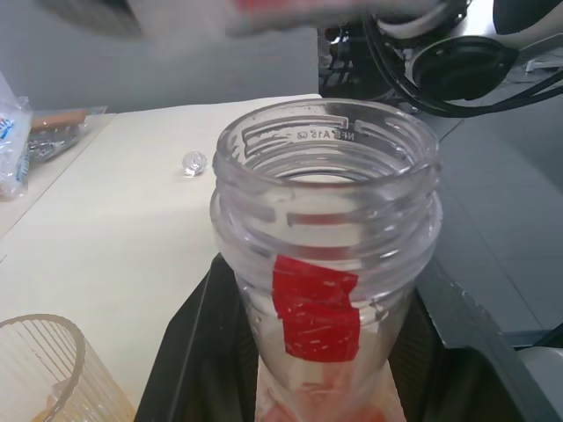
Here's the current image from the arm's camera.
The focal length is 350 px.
**Question:** Depth estimate for pixel (88, 407), please.
**Answer:** 5.4 inches

**Question:** Between pixel (402, 383) and pixel (19, 124), which is nearer the lens?
**Answer:** Pixel (402, 383)

**Question:** depth check: pixel (397, 134) vs pixel (183, 184), which is farther
**Answer:** Pixel (183, 184)

**Question:** Not the pixel distance, the real one: how far is pixel (397, 134) from pixel (252, 368)?
**Answer:** 2.1 inches

**Question:** Depth to pixel (74, 346), please.
**Answer:** 5.6 inches

**Question:** Work out how far pixel (252, 368) is from the camera's viewpoint.
**Answer:** 2.6 inches

